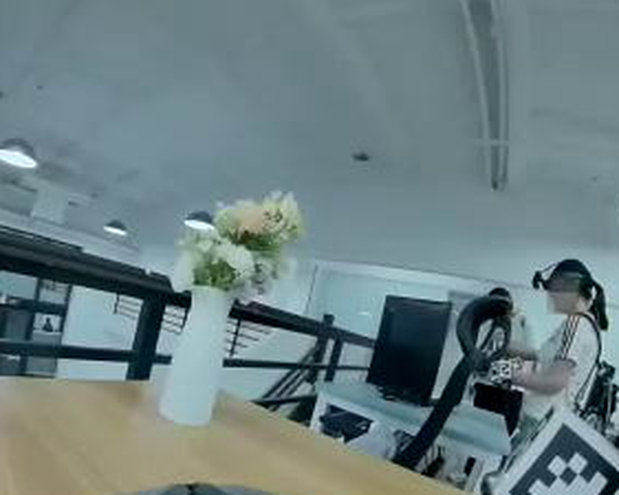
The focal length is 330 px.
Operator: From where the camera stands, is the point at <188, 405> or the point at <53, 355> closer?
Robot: point at <188, 405>
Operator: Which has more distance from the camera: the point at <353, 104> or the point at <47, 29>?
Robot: point at <353, 104>
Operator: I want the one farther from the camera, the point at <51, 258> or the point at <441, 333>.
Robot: point at <441, 333>
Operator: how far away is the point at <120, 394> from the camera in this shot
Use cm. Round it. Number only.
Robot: 50
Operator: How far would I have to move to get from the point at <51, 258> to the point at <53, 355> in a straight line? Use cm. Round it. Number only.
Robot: 23
